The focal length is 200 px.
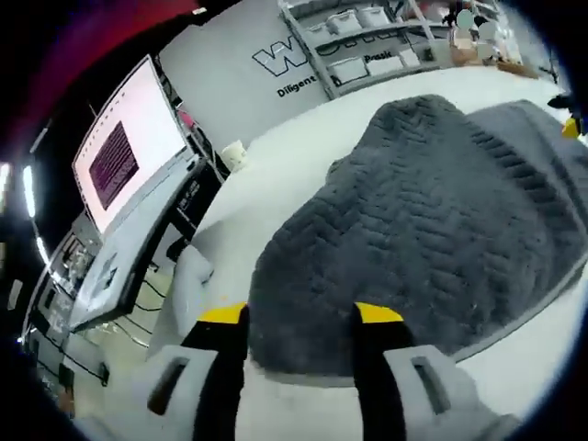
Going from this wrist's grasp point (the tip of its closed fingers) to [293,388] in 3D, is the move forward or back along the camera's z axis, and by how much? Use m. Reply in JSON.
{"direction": "back", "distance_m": 0.026}

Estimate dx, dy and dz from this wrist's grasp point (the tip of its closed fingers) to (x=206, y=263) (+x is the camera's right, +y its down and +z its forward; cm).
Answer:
(-12.1, 0.7, 11.3)

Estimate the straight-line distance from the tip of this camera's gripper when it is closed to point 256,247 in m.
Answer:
0.131

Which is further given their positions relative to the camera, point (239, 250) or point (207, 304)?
point (239, 250)

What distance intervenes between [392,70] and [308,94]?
3.821 ft

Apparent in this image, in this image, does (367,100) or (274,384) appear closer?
(274,384)

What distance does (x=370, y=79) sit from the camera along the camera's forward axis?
5.376 feet

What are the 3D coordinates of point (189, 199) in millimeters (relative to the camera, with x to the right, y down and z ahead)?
(-1213, -233, 1940)

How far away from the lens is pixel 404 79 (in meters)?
0.658

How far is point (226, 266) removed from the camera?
24.6cm

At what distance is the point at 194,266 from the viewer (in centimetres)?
21.6

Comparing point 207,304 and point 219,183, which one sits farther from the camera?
point 219,183

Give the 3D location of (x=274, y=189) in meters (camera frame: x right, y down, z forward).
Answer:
(-0.043, -0.056, 0.349)

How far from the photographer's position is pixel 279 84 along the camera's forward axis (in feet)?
6.890

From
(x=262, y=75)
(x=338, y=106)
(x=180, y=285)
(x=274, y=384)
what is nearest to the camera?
(x=274, y=384)

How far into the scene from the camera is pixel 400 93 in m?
0.491

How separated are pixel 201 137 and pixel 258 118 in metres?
0.805

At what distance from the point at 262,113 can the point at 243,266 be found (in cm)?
258.5

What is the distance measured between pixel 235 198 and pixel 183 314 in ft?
0.958

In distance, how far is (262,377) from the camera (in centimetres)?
11.4

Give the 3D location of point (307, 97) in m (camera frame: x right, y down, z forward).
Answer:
(0.128, -1.636, 2.223)

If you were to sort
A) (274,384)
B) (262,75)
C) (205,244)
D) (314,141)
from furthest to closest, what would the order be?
(262,75) → (314,141) → (205,244) → (274,384)

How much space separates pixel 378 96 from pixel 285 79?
83.28 inches

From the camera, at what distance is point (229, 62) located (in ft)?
5.913

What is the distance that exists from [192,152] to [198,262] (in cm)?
16.1

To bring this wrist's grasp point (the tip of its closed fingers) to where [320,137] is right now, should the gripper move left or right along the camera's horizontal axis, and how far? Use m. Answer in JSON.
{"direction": "right", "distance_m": 0.059}

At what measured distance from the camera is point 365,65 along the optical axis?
1627 millimetres
